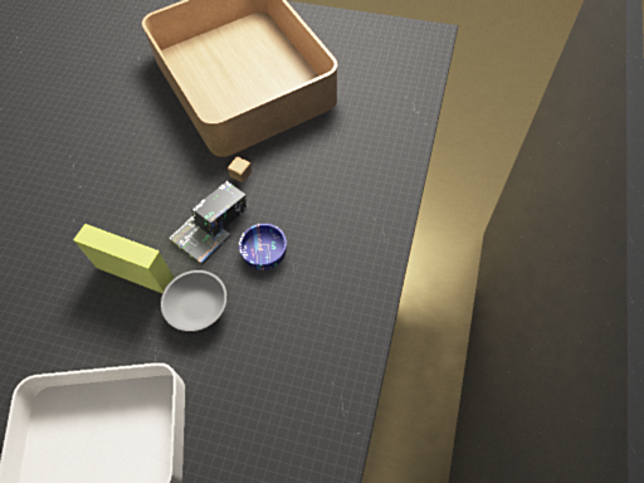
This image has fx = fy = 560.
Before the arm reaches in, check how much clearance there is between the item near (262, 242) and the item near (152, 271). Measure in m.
0.104m.
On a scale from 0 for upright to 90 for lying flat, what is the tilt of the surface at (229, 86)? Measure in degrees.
90°.
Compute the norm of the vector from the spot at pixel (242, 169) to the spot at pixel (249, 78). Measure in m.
0.225m.
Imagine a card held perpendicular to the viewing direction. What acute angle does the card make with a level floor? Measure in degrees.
30°.
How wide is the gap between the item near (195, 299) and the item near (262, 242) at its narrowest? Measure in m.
0.049m.
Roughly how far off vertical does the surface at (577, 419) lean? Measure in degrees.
0°.
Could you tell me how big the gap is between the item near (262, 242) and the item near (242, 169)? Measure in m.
0.097m.
